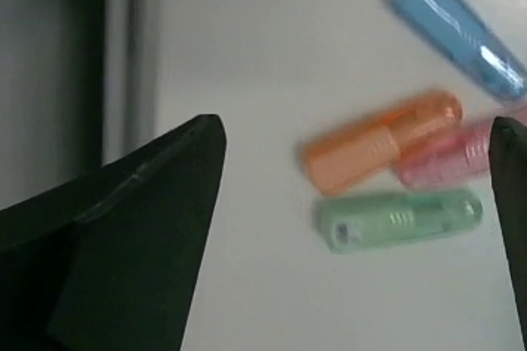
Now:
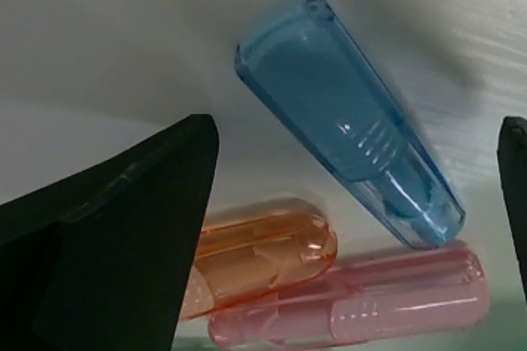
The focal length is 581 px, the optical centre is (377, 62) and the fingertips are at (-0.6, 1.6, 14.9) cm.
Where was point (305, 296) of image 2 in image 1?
[449, 142]
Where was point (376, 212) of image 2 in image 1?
[479, 82]
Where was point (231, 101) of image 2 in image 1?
[386, 30]
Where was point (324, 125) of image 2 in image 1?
[445, 26]
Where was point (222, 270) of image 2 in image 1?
[400, 129]
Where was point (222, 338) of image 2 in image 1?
[407, 175]
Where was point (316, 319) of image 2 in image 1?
[458, 157]
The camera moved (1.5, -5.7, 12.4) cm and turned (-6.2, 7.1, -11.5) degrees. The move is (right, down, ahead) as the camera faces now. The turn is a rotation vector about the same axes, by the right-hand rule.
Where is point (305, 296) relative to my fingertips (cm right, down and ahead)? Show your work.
In image 1: (449, 142)
Lens distortion: small
With the camera's turn undone = (449, 142) rotated by (6.2, -7.1, 11.5) degrees = (366, 84)
Parallax in y = 84 - 296 = -212 px
Pixels from centre = 84 - 62 = 22 px
Depth = (focal length × move down - pixels from centre × move ahead) / parallax = (581 × (-5.7) - 22 × 12.4) / (-212) = (-3311.7 - 272.8) / (-212) = -3584.5 / (-212) = 16.9 cm
Right of the camera = (x - centre x) × depth / focal length = (305 - 377) × 16.9 / 581 = -2.1 cm
Down from the camera = (y - centre y) × depth / focal length = (296 - 62) × 16.9 / 581 = 6.8 cm
From the fingertips = (right, down, depth) - fingertips = (-2.1, 6.8, 16.9) - (-0.6, 1.6, 14.9) = (-1.5, 5.2, 2.0) cm
Between the fingers? no
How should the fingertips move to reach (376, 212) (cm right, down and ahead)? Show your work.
In image 1: (479, 82)
Lens distortion: small
With the camera's turn undone = (479, 82) rotated by (6.2, -7.1, 11.5) degrees = (407, 32)
Parallax in y = 32 - 212 = -180 px
Pixels from centre = 32 - 62 = -30 px
Depth = (focal length × move down - pixels from centre × move ahead) / parallax = (581 × (-5.7) - (-30) × 12.4) / (-180) = (-3311.7 - (-372)) / (-180) = -2939.7 / (-180) = 16.3 cm
Right of the camera = (x - centre x) × depth / focal length = (376 - 377) × 16.3 / 581 = 0.0 cm
Down from the camera = (y - centre y) × depth / focal length = (212 - 62) × 16.3 / 581 = 4.2 cm
From the fingertips = (right, down, depth) - fingertips = (0.0, 4.2, 16.3) - (-0.6, 1.6, 14.9) = (0.6, 2.6, 1.4) cm
Between the fingers? no
